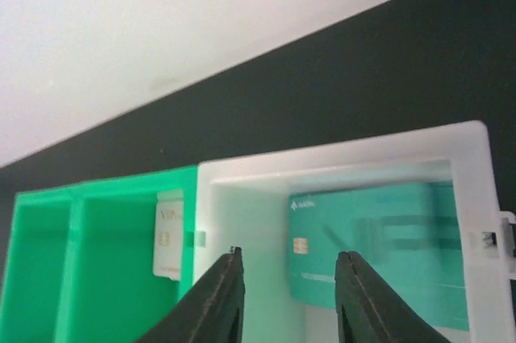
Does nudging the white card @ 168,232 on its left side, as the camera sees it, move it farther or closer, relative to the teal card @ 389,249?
Closer
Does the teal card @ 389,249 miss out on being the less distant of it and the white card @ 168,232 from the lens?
No
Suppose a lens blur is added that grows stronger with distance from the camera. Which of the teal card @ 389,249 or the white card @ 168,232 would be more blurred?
The white card
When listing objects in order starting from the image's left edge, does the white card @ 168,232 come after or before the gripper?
Before
